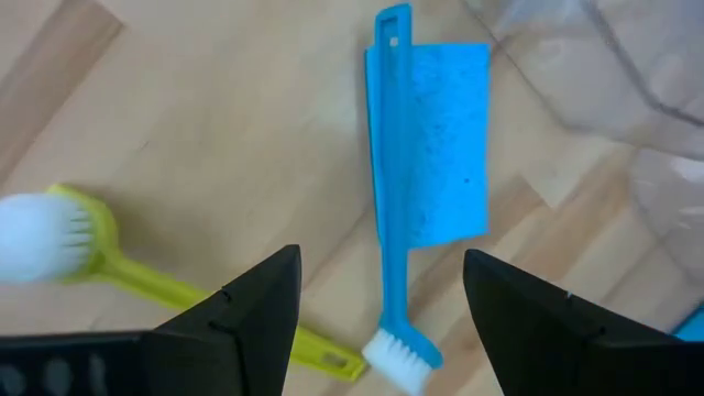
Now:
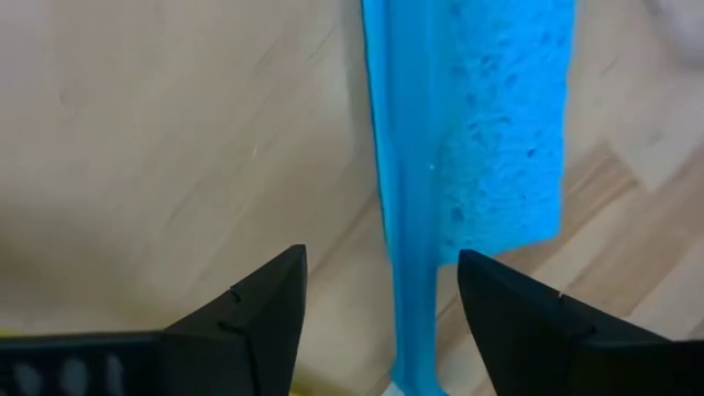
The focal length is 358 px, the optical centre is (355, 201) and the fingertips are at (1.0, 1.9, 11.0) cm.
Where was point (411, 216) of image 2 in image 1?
[394, 214]
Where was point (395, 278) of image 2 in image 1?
[383, 258]
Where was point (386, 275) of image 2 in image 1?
[378, 254]
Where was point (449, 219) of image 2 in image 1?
[417, 220]
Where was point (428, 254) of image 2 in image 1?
[403, 242]
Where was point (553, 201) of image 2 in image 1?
[483, 210]
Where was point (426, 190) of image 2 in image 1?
[402, 200]
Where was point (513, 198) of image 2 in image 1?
[456, 208]
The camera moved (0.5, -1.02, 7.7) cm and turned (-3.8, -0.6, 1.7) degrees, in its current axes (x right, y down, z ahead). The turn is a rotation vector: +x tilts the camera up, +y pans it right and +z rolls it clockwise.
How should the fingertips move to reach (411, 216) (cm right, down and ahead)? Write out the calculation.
Same point in image 1: (394, 214)
Lens distortion: small
With the camera's turn undone = (394, 214) rotated by (3.8, 0.6, -1.7) degrees = (398, 189)
Parallax in y = 189 - 216 = -27 px
Pixels from centre = 189 - 201 = -12 px
Depth = (focal length · move down - pixels from centre · move ahead) / parallax = (358 · (-1.02) - (-12) · 7.7) / (-27) = (-365.16 - (-92.4)) / (-27) = -272.76 / (-27) = 10.1 cm
Right of the camera = (x - centre x) · depth / focal length = (411 - 355) · 10.1 / 358 = 1.6 cm
Down from the camera = (y - centre y) · depth / focal length = (216 - 201) · 10.1 / 358 = 0.4 cm
From the fingertips = (right, down, depth) - fingertips = (1.6, 0.4, 10.1) - (1.0, 1.9, 11.0) = (0.6, -1.5, -0.9) cm
Would the fingertips close on that exact spot? maybe
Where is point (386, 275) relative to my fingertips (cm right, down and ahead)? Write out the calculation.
Same point in image 1: (378, 254)
Lens distortion: small
With the camera's turn undone = (378, 254) rotated by (3.8, 0.6, -1.7) degrees = (383, 229)
Parallax in y = 229 - 275 = -46 px
Pixels from centre = 229 - 201 = 28 px
Depth = (focal length · move down - pixels from centre · move ahead) / parallax = (358 · (-1.02) - 28 · 7.7) / (-46) = (-365.16 - 215.6) / (-46) = -580.76 / (-46) = 12.6 cm
Right of the camera = (x - centre x) · depth / focal length = (386 - 355) · 12.6 / 358 = 1.1 cm
Down from the camera = (y - centre y) · depth / focal length = (275 - 201) · 12.6 / 358 = 2.6 cm
From the fingertips = (right, down, depth) - fingertips = (1.1, 2.6, 12.6) - (1.0, 1.9, 11.0) = (0.1, 0.7, 1.6) cm
Would the fingertips close on that exact spot? maybe
